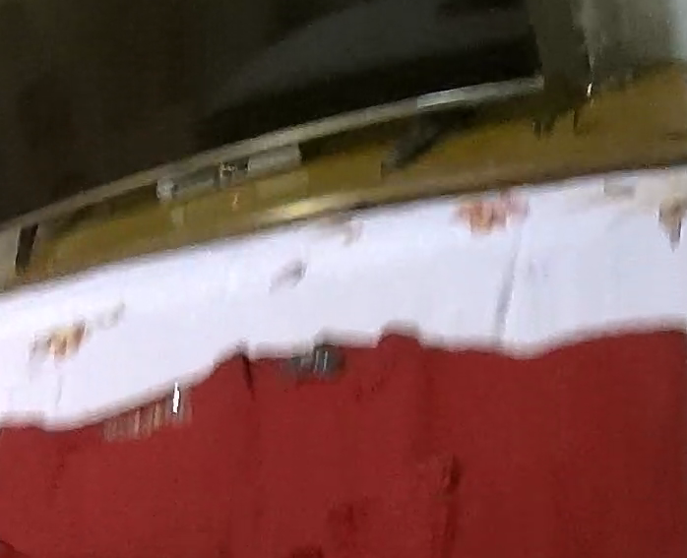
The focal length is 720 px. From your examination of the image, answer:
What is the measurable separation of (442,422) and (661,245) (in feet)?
0.72

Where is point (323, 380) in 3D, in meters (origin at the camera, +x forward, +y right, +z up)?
(0.431, -0.012, -0.060)

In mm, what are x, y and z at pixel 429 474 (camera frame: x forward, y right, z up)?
(301, 36, -83)

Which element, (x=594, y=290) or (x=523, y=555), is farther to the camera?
(x=594, y=290)

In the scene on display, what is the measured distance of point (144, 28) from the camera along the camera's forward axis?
110.1 centimetres

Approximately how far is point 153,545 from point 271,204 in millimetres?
795

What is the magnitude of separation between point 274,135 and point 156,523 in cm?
87.0

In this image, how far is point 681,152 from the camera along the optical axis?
787mm

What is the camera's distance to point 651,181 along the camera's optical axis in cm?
53.8

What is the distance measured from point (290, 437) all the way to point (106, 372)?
0.24 meters

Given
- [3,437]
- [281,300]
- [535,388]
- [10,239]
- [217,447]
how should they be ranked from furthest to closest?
[10,239] → [281,300] → [3,437] → [217,447] → [535,388]

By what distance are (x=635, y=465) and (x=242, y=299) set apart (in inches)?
14.98

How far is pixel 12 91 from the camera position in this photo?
1236 mm

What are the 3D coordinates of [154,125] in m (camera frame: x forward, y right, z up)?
(1.194, -0.319, 0.266)

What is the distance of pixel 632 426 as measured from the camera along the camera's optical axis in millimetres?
285

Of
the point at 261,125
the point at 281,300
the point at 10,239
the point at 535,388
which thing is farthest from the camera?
the point at 10,239

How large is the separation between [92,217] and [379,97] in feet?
2.18

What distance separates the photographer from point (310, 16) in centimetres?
101.9

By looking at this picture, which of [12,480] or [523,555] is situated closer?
[523,555]

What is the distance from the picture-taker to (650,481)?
0.26 metres

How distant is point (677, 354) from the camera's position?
0.31 m

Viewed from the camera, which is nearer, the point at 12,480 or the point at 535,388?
the point at 535,388

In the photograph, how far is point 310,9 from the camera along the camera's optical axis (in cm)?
101.4
